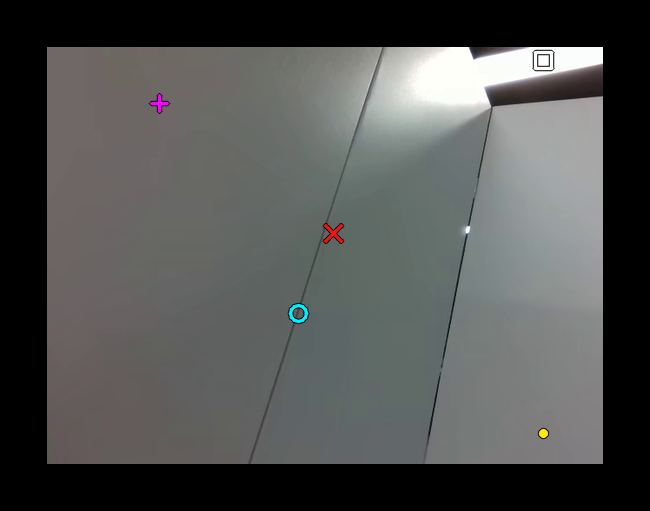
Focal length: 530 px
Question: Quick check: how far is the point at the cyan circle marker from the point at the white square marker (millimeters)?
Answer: Looks like 2063 mm.

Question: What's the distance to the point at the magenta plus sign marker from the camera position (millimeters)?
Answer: It's 373 mm away.

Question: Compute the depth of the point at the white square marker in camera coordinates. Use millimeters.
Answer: It's about 2154 mm away.

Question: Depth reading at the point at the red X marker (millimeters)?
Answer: Approximately 565 mm.

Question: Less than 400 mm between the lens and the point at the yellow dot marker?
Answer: no

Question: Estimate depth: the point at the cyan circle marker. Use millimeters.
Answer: 517 mm from the camera.

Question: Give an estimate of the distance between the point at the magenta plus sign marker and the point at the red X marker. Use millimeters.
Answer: My estimate is 244 mm.

